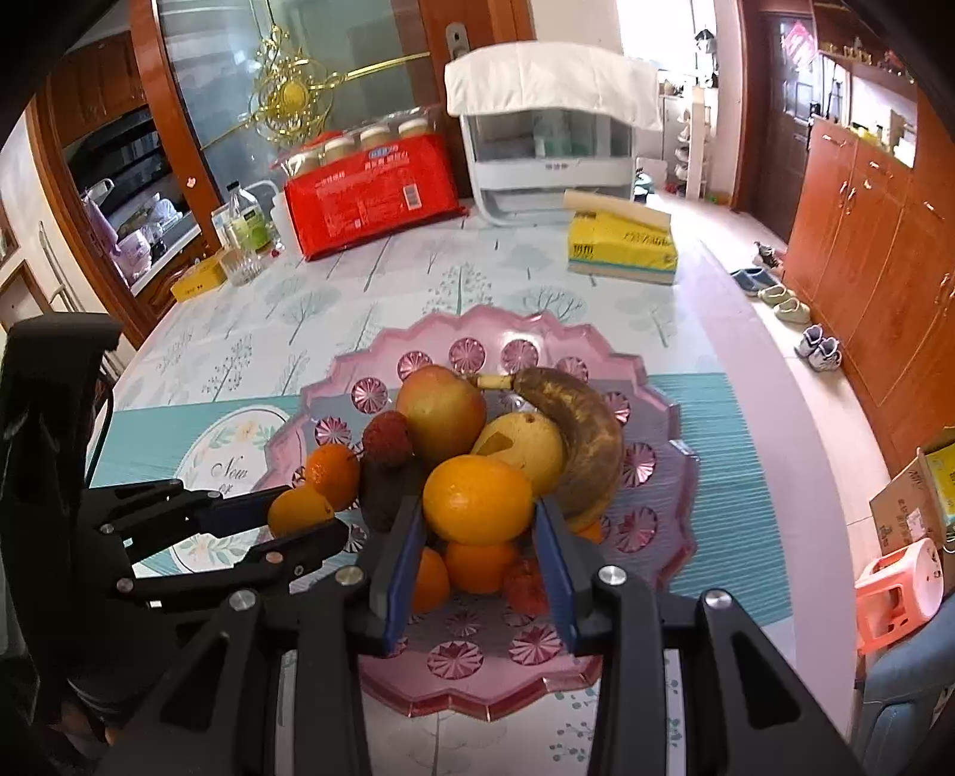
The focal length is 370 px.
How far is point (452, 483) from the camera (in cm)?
11.2
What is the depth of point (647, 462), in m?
0.20
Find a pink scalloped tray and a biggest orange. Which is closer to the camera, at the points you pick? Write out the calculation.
Pink scalloped tray: pixel (478, 658), depth ≈ 15.4 cm
Biggest orange: pixel (476, 499), depth ≈ 10.8 cm
Comparison: 10.8 < 15.4
Closer to the camera: biggest orange
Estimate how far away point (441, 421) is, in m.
0.22
